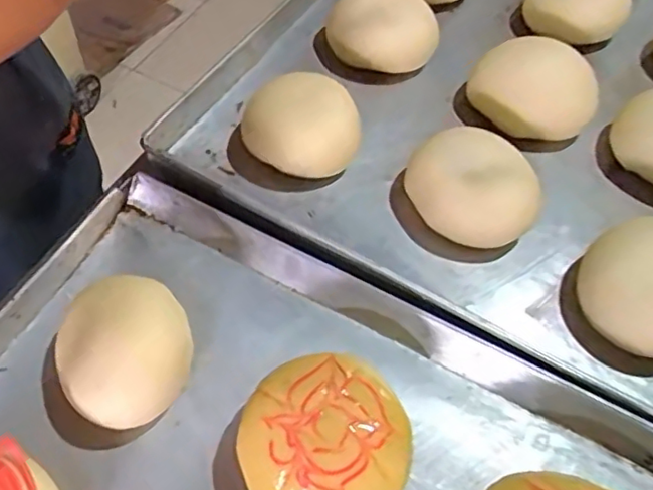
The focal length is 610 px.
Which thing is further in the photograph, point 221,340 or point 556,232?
point 556,232

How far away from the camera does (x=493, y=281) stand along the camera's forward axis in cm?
45.3

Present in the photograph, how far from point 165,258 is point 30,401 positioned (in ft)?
0.44

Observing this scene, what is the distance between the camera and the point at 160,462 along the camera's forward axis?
36.4 centimetres

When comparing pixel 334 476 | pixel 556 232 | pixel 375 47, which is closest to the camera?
pixel 334 476

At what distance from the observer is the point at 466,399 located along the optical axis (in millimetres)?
402

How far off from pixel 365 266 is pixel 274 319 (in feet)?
0.23

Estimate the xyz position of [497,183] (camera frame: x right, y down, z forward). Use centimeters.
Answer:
(11.7, -4.3, 44.6)

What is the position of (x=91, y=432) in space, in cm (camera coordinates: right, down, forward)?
(-14.7, 11.7, 36.3)

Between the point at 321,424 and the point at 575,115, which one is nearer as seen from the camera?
the point at 321,424

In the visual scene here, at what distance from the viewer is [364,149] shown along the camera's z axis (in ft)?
1.71

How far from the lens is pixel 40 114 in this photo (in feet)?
1.37

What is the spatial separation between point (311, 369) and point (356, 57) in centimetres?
31.4

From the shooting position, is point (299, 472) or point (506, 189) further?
point (506, 189)

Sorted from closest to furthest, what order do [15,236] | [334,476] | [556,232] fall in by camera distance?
[334,476] < [15,236] < [556,232]

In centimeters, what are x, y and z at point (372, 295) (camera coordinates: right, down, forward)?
(2.9, 3.5, 42.1)

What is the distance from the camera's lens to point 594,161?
1.728 ft

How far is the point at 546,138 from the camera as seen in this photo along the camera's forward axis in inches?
20.88

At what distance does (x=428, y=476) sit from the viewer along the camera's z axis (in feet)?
1.21

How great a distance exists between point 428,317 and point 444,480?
99mm

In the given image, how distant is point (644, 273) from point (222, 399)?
0.913 ft

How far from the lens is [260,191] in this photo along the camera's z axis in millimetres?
480

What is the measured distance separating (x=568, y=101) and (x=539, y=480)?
0.963ft
